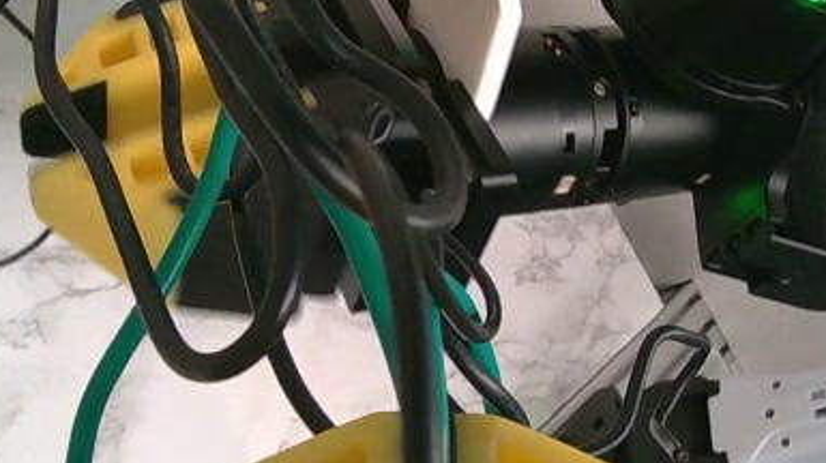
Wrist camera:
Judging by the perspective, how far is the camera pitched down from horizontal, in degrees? 43°.
